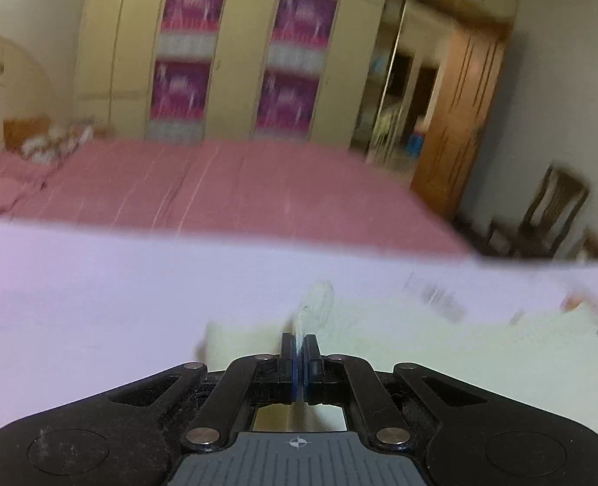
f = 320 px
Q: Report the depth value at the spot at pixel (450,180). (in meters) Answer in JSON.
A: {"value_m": 2.74}
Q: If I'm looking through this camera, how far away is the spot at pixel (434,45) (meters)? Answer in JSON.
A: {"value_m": 4.36}
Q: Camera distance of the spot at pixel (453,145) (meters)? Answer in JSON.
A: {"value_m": 2.71}
